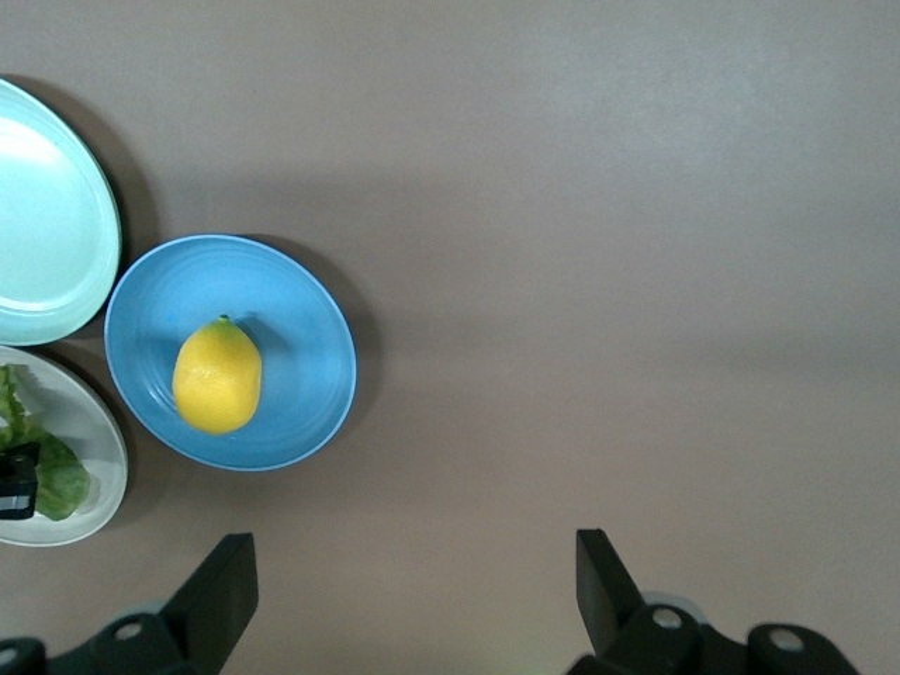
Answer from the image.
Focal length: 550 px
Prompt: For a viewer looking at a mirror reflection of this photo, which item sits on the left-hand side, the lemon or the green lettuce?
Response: the lemon

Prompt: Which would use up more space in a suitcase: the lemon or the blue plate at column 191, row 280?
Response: the blue plate

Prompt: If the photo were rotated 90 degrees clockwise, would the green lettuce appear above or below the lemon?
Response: above

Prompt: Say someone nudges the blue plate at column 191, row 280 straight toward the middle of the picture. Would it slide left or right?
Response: right

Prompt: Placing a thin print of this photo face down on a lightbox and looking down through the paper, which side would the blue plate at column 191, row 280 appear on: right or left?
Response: right

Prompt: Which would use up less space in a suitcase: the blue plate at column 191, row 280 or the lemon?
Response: the lemon

